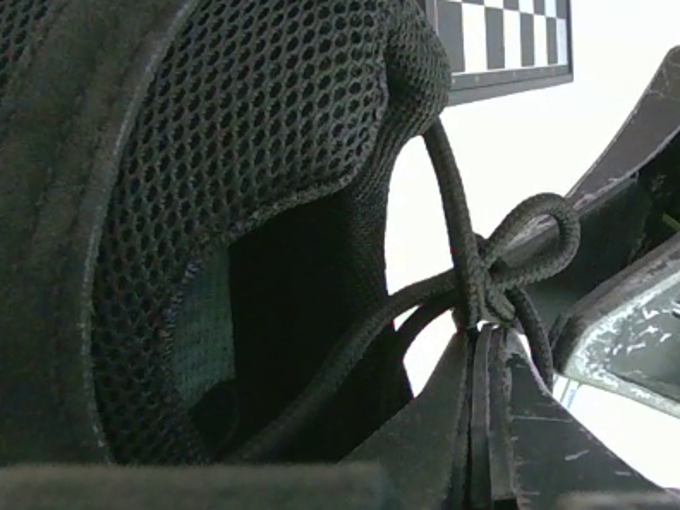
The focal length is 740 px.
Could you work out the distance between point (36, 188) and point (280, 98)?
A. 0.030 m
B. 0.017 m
A
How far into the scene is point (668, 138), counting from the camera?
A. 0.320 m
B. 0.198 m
B
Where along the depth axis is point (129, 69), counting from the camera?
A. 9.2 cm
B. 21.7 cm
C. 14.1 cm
A
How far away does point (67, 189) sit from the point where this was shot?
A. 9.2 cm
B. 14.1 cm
A
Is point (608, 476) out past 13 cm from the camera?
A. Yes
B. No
B
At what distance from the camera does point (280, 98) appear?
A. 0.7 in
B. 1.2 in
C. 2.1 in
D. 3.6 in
D
